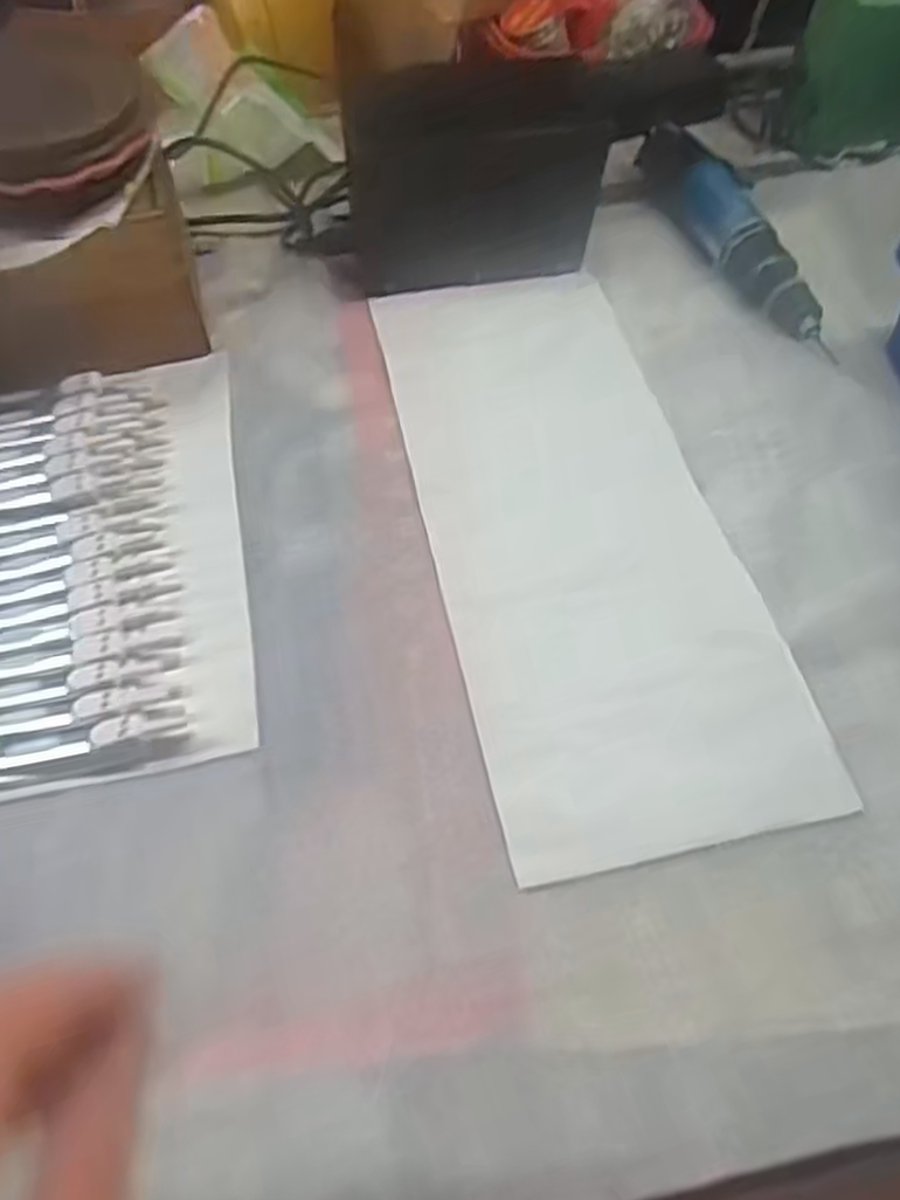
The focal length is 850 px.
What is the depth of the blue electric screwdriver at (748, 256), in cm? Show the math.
Edge pixels: (640, 148), (835, 360)
Real span across the line of sight: about 19.4 cm
Span in the image = sqrt((835 - 640)^2 + (360 - 148)^2) = 288 px
Distance = focal length * real span / span in the image = 850 * 19.4 / 288 = 57.3 cm
